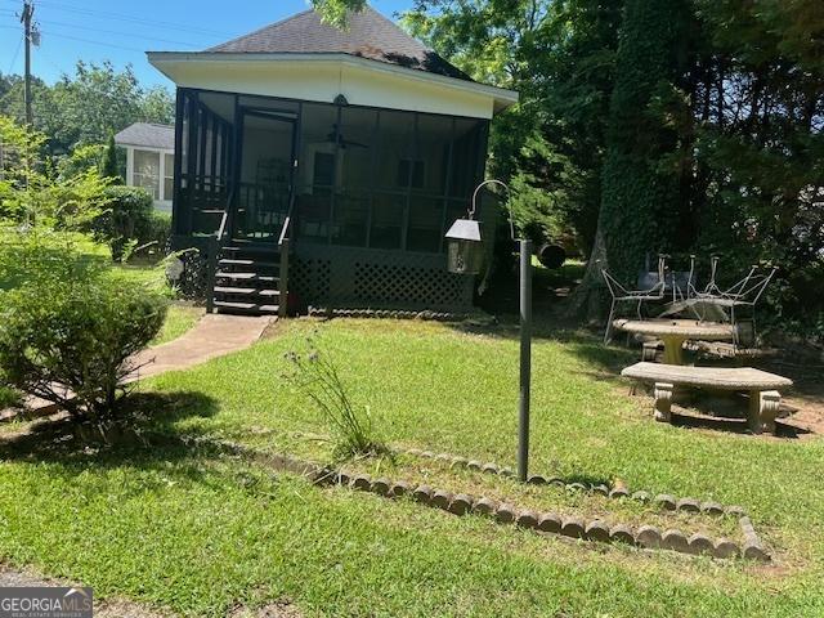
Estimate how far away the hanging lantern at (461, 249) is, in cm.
418.4
